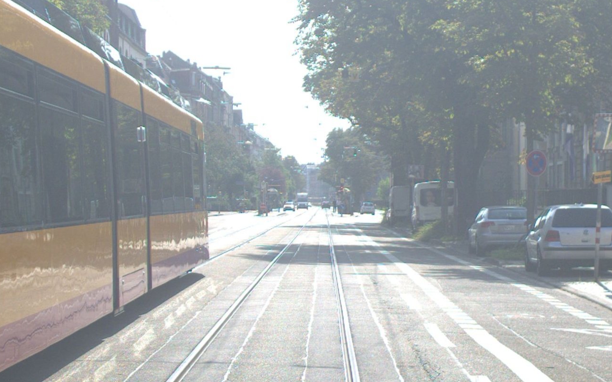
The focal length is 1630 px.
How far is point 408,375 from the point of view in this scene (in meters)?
13.5

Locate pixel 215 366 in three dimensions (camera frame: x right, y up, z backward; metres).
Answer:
(-0.80, -1.54, -14.38)

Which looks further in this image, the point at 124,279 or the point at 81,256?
the point at 124,279

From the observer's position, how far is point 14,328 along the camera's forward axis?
11.3 meters

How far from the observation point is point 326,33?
65.0m

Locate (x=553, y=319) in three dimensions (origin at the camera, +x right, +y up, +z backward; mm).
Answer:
(3188, -1647, -21068)

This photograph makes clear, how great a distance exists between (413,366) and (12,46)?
500 cm

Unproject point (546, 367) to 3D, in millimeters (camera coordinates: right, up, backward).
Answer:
(2162, -1582, -14657)

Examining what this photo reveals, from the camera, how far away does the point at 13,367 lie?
37.5 ft

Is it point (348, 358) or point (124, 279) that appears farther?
point (124, 279)

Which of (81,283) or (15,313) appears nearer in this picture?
(15,313)

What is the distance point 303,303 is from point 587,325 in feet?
14.3

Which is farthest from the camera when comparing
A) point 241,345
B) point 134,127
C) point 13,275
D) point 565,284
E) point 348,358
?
point 565,284

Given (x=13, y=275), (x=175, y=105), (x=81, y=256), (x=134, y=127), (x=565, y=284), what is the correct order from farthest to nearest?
(x=565, y=284) > (x=175, y=105) > (x=134, y=127) > (x=81, y=256) > (x=13, y=275)

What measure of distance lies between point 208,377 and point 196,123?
12926 mm

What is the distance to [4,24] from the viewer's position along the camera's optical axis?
11386mm

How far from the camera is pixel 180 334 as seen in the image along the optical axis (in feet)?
57.2

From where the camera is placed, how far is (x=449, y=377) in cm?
1369

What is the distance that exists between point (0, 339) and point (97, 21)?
155 ft

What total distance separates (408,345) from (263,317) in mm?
3648

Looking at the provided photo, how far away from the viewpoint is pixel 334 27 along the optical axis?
200 feet

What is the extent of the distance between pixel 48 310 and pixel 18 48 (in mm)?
2053

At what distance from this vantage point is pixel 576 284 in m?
29.5
